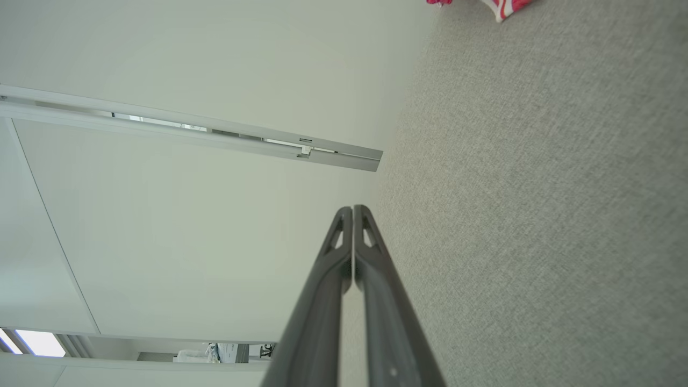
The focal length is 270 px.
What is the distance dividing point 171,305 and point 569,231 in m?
1.37

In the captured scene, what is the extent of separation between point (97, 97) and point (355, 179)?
0.73 metres

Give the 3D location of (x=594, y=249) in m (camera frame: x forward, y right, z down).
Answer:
(0.122, 0.120, 0.027)

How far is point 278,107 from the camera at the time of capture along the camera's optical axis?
716 mm

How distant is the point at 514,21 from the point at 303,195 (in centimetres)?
74.9

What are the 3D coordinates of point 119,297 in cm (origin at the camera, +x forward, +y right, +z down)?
(105.4, -91.3, 42.9)

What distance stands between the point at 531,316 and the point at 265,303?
118.7 cm

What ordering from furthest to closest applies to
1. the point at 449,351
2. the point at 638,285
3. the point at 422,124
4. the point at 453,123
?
the point at 422,124
the point at 453,123
the point at 449,351
the point at 638,285

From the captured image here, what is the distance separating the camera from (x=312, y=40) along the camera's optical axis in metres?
0.64

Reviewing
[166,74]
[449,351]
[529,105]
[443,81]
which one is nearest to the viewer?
[529,105]

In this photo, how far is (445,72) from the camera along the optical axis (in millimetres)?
272

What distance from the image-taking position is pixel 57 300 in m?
1.01

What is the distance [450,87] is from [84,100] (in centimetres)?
87.8

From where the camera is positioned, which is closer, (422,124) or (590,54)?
(590,54)

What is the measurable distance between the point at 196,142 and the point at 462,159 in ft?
2.44

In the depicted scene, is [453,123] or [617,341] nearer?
[617,341]

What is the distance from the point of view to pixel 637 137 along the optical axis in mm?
110

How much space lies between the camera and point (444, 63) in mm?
277

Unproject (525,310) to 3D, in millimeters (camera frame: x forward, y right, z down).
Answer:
(152, 106, 69)

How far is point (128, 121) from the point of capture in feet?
2.29

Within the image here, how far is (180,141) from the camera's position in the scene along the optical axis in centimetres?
74.3

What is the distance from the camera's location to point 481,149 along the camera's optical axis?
0.20m

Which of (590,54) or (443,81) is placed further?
(443,81)
